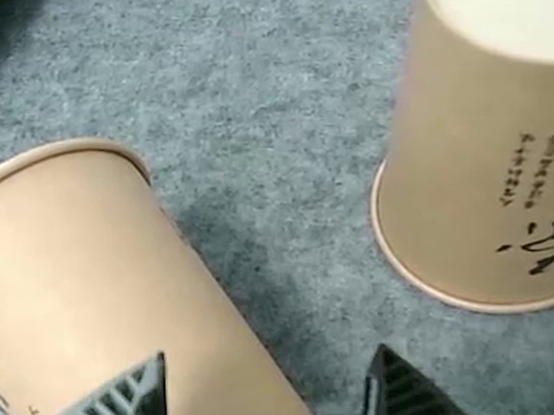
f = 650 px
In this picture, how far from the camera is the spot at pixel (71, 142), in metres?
About 0.164 metres.
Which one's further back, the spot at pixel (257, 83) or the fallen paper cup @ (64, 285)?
The spot at pixel (257, 83).
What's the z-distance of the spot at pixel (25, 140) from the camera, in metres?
About 0.264 metres.
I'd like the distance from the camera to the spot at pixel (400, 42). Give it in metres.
About 0.259 metres.
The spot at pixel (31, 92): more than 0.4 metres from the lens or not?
Nope.
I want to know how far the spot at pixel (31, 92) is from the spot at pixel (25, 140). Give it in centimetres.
About 2.6 centimetres.
